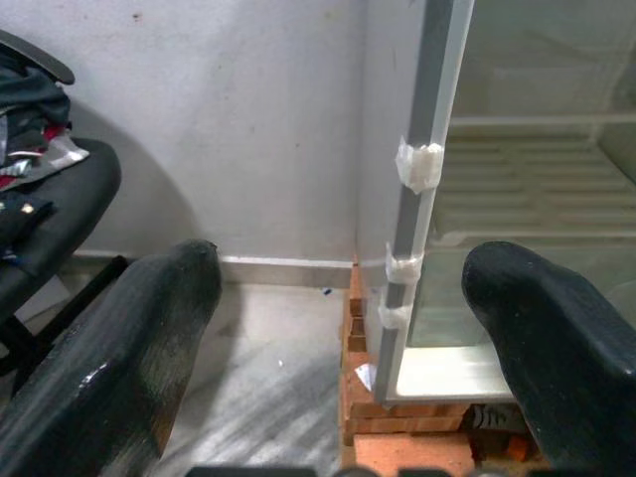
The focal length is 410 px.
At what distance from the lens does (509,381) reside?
87mm

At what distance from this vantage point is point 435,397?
24.03 inches

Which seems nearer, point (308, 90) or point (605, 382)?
point (605, 382)

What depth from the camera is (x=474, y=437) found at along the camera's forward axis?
2.561 feet

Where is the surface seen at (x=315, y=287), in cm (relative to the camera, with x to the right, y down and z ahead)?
(-1.6, 13.2, 108.3)

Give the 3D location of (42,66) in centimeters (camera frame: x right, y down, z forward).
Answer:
(-47.1, -29.0, 68.1)

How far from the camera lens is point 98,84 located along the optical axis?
78.3 cm

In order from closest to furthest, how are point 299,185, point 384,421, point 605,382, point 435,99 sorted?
point 605,382 < point 435,99 < point 384,421 < point 299,185

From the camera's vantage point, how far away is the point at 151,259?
0.080 metres

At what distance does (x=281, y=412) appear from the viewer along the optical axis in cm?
83.8

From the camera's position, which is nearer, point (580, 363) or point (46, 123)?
point (580, 363)

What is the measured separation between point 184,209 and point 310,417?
0.544 metres

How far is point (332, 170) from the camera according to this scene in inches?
34.44

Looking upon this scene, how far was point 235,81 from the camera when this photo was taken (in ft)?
2.526

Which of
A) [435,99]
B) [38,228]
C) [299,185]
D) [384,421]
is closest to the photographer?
[435,99]

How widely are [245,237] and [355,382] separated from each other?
0.472 m

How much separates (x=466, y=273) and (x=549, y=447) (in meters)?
0.041

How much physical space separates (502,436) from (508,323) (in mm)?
840

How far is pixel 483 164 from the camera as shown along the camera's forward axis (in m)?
0.622

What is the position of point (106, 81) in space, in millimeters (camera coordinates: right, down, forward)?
(-415, -302, 779)

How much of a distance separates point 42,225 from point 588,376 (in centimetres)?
69.2

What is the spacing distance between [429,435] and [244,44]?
77.9 cm

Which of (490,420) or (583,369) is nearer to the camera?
(583,369)
